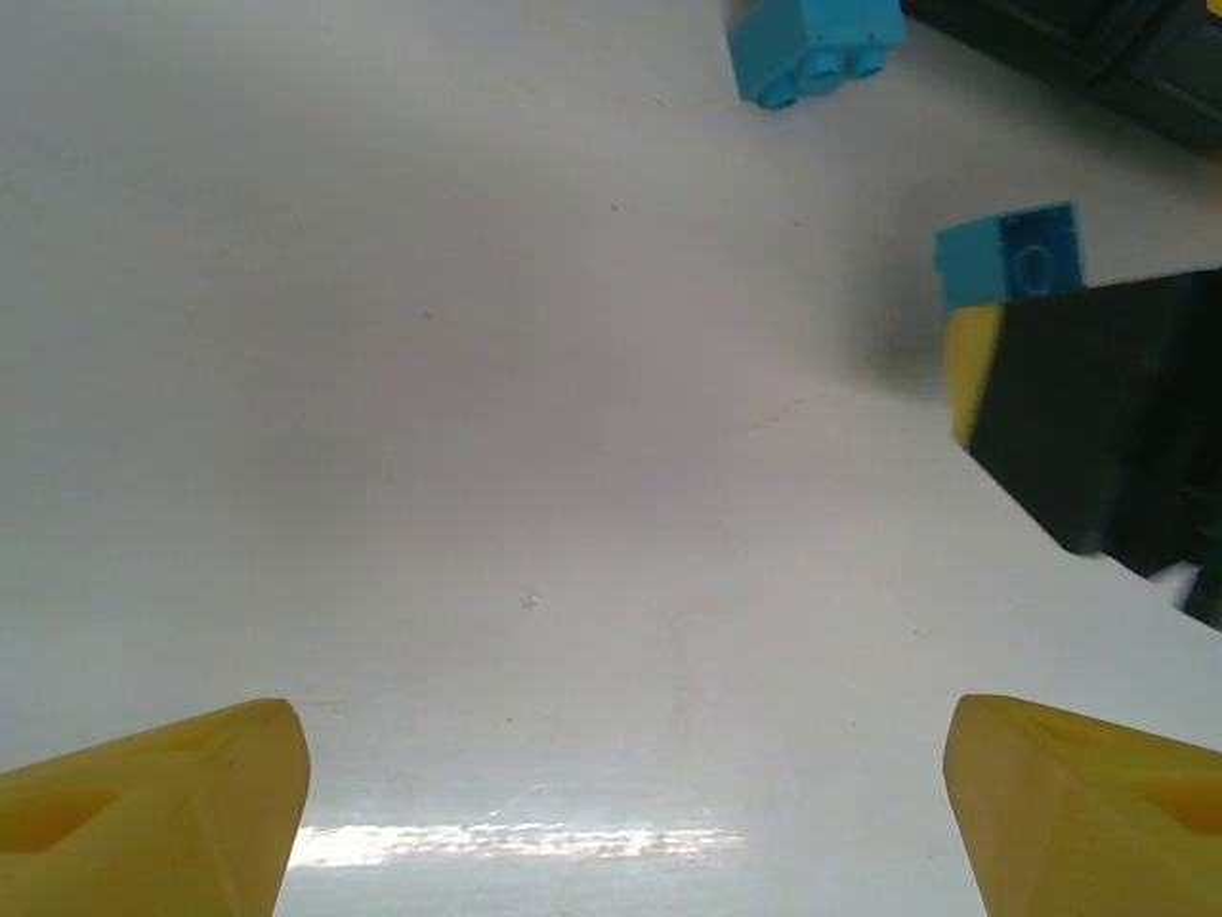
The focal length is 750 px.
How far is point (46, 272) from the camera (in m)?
0.15
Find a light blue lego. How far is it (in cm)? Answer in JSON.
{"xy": [1009, 256], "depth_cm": 18.8}
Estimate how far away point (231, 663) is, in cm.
15.9
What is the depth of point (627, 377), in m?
0.20
